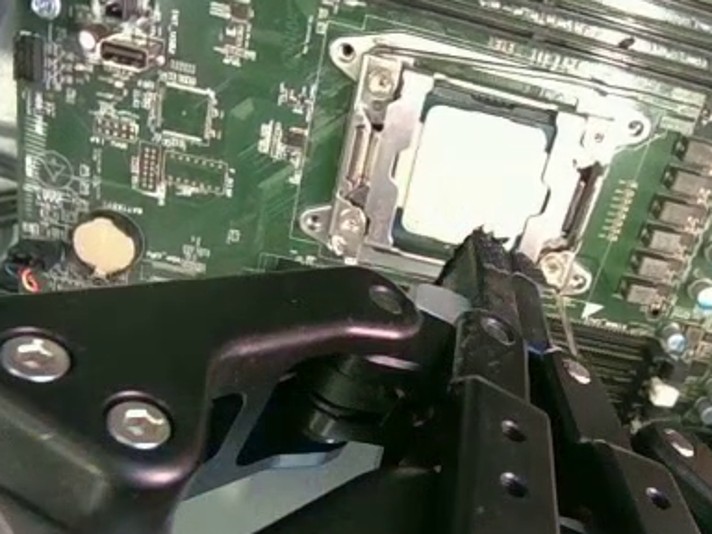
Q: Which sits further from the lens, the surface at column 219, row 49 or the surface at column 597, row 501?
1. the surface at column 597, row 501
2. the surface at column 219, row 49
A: 2
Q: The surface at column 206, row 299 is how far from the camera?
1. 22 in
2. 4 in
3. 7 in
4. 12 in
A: 2
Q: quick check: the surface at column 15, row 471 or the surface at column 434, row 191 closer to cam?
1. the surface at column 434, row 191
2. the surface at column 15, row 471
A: 2
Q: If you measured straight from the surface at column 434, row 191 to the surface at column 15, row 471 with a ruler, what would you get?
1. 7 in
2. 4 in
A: 1
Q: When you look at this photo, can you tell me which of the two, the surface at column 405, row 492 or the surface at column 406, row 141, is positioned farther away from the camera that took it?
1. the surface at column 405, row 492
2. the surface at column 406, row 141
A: 2
